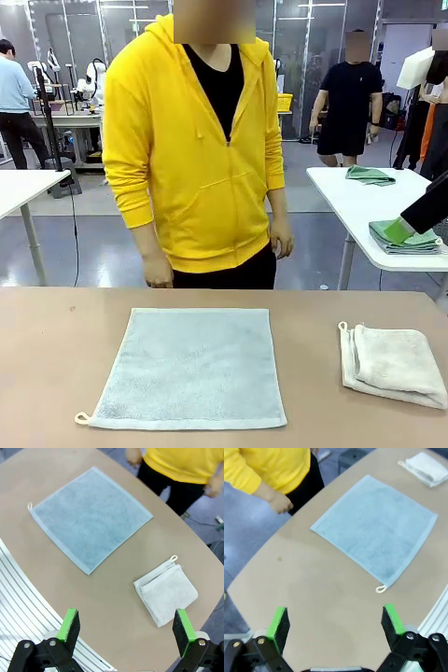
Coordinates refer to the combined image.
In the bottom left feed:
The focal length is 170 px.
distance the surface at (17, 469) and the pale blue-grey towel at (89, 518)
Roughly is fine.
47 centimetres
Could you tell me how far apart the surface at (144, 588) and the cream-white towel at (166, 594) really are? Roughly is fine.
8 centimetres
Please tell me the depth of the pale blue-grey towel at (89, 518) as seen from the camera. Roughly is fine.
61 centimetres
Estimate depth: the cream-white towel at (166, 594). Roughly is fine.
54 centimetres
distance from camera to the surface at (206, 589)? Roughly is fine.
59 centimetres
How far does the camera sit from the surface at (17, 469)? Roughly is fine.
64 centimetres
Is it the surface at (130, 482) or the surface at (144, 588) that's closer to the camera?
the surface at (144, 588)
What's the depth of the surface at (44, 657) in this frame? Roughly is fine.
8 centimetres
